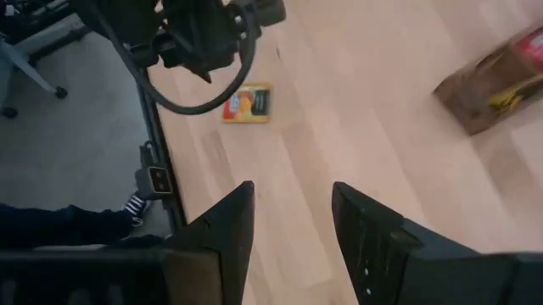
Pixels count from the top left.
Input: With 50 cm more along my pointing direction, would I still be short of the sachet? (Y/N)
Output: N
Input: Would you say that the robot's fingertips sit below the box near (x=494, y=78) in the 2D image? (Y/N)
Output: Y
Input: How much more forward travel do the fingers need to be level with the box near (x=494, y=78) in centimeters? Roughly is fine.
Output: roughly 29 cm
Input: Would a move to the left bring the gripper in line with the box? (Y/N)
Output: N
